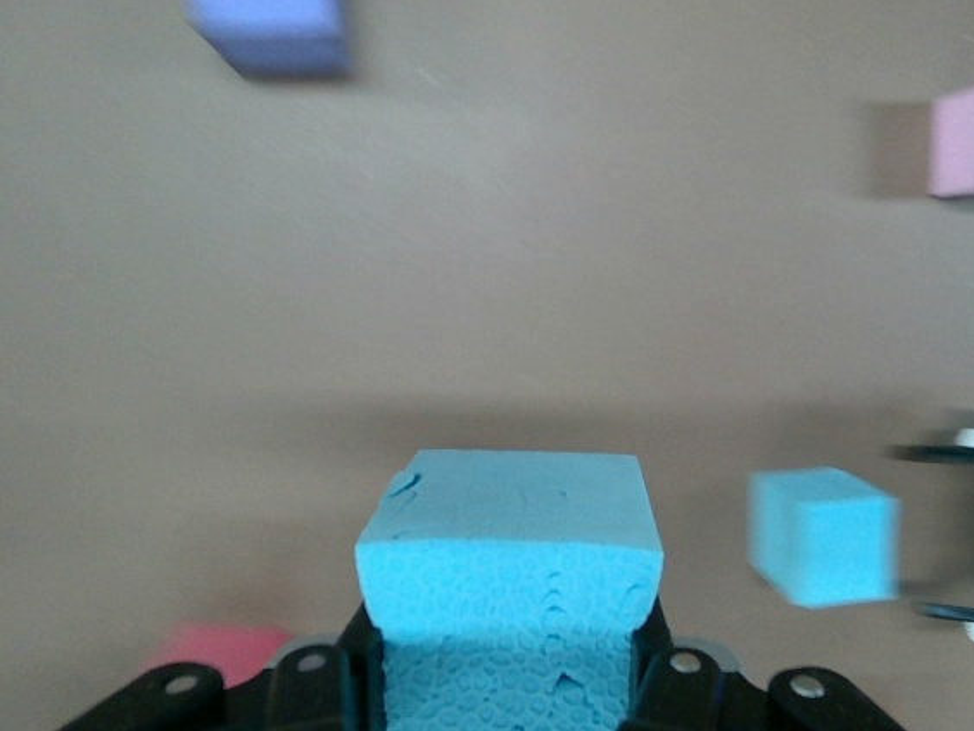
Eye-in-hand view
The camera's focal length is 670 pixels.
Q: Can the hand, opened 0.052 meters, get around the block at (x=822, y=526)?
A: no
